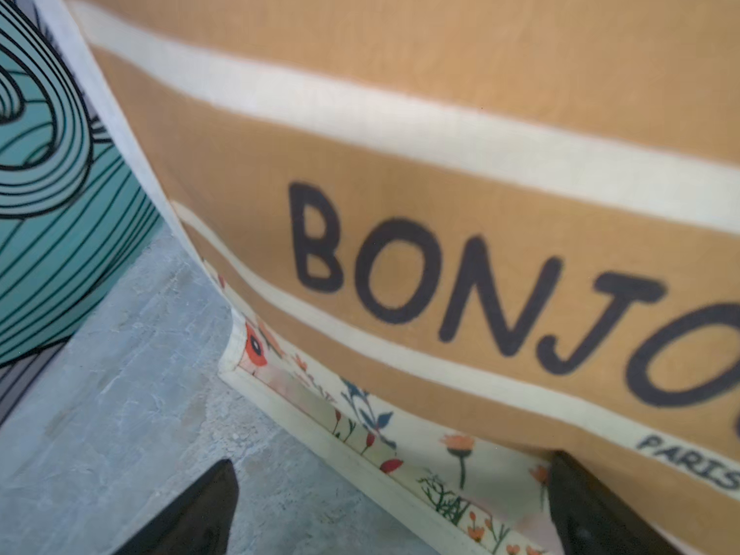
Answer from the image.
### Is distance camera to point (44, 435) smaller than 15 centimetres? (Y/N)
N.

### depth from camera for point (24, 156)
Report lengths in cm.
24.1

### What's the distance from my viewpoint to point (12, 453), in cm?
18.8

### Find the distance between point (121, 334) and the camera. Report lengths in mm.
225

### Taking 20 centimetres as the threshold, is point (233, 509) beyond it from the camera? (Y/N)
N.

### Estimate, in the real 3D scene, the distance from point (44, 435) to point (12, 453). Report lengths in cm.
1.5

